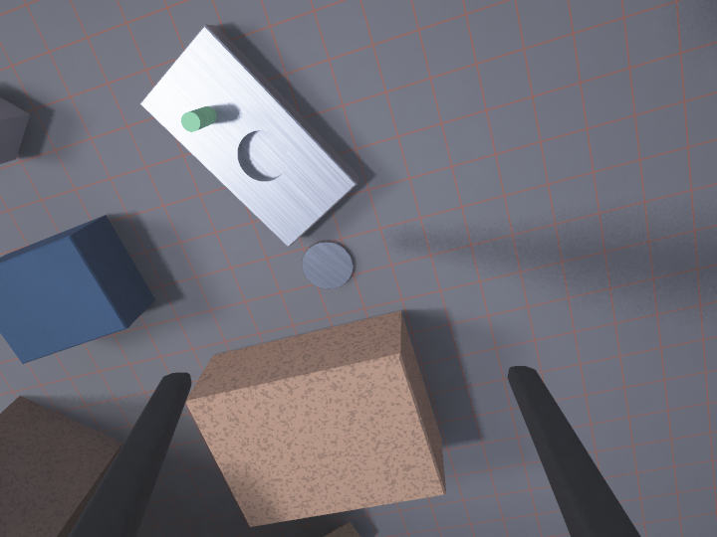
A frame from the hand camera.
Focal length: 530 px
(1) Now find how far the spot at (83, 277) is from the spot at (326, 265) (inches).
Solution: 3.4 in
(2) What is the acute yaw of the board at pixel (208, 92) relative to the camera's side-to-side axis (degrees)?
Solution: 46°
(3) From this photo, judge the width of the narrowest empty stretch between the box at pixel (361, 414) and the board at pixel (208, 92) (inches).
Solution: 1.6 in
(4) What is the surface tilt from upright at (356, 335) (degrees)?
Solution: 0°
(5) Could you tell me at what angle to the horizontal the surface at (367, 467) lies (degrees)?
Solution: 0°
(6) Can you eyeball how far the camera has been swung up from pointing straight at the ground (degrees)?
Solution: 24°
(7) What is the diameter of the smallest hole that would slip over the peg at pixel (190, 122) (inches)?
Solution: 0.2 in
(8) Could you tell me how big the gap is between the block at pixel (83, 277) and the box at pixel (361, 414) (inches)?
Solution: 1.3 in
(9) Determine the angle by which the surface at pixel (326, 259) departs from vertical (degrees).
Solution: 90°
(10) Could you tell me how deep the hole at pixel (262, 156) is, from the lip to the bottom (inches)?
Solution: 0.2 in
